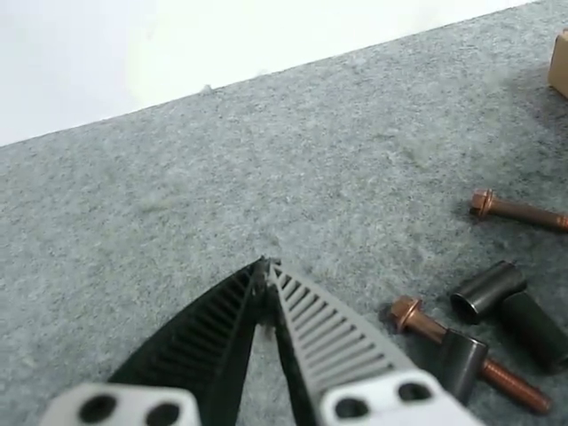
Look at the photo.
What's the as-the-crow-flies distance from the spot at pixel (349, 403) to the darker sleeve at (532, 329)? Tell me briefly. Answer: It's about 14.4 centimetres.
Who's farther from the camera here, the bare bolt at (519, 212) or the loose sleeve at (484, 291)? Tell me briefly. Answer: The bare bolt, by depth.
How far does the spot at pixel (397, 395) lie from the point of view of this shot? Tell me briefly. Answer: Maybe 7.4 centimetres.
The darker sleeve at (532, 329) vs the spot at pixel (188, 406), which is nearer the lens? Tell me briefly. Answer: The spot at pixel (188, 406), I think.
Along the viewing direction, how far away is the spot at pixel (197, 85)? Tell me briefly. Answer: The spot at pixel (197, 85) sits about 42.8 centimetres away.
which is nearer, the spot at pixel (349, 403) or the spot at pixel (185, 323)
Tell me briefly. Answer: It looks like the spot at pixel (349, 403) is nearer.
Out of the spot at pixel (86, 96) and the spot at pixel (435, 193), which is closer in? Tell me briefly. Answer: The spot at pixel (435, 193), I think.
